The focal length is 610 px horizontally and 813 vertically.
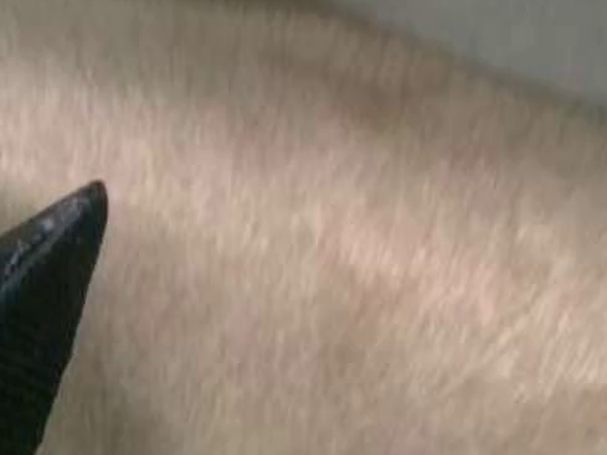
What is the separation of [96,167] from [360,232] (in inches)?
6.81

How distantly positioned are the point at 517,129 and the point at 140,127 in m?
0.23

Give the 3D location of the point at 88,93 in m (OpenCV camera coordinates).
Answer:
(-0.141, -0.067, 0.398)

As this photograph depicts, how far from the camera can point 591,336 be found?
1.008 ft

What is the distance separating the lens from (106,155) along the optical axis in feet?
1.26

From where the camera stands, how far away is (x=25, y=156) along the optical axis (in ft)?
1.31

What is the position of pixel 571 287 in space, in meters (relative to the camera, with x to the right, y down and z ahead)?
(0.142, 0.024, 0.314)

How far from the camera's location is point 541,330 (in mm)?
313

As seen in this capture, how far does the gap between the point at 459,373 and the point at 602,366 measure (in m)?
0.07

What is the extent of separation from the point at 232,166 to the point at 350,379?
0.12m

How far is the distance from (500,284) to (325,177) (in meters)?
0.11

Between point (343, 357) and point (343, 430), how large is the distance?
2.9cm

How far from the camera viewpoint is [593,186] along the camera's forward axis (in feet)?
1.05

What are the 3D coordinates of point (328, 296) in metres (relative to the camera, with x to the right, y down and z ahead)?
(0.014, 0.029, 0.339)

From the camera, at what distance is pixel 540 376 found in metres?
0.31

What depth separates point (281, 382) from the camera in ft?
1.10

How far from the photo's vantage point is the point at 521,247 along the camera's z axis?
32.4cm

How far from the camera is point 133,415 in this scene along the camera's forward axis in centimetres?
34.7
